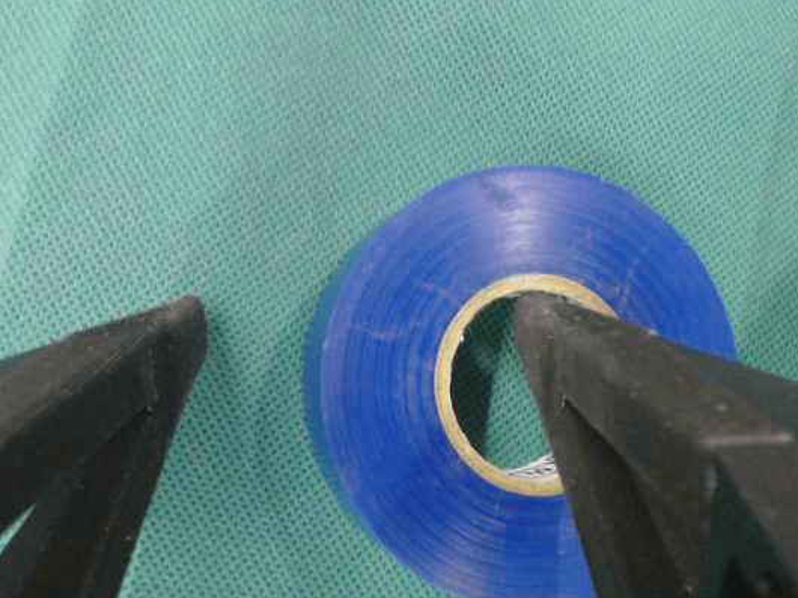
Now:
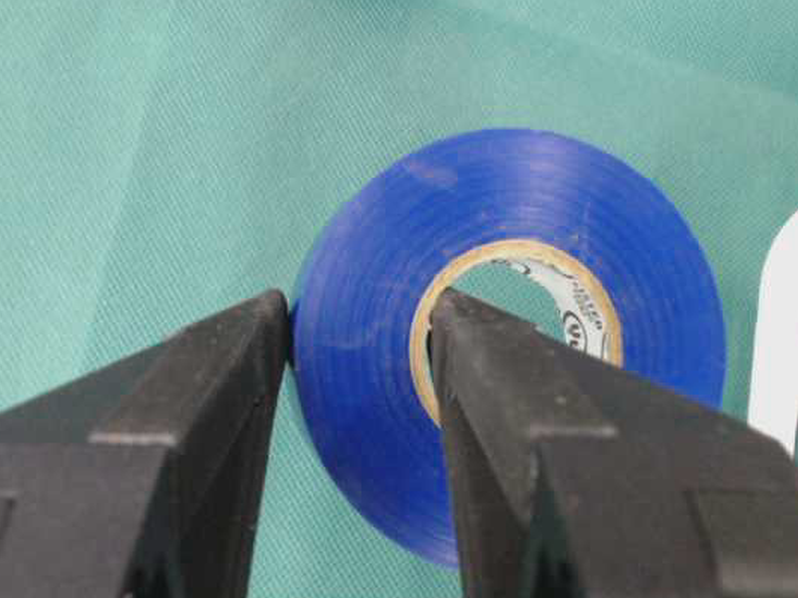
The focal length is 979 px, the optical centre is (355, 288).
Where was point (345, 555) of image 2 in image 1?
[353, 583]
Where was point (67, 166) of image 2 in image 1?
out of view
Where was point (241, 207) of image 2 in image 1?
[224, 97]
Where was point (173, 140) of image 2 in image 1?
[132, 0]
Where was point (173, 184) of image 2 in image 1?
[130, 61]
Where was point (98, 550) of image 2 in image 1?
on the gripper
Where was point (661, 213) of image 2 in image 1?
moved
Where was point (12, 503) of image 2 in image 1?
out of view
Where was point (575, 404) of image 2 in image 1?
on the gripper
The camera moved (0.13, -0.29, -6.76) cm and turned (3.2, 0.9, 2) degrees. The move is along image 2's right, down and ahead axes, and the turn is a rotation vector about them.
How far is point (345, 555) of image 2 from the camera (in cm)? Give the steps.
Same point in image 1: (353, 583)
Lens distortion: small
Corrected for the turn = (353, 583) rotated by (-3.2, -0.9, -2) degrees = (349, 644)
Shift in y = 644 - 555 = 89 px
Pixels from centre = 644 - 288 = 356 px
Depth = (focal length · move down - pixels from centre · move ahead) / shift = (979 · (-0.29) - 356 · (-6.76)) / 89 = (-283.91 - (-2406.56)) / 89 = 2122.65 / 89 = 23.9 cm
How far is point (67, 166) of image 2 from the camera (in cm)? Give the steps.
Same point in image 1: out of view, so can't triangulate
Depth by eye ≈ 23.4 cm
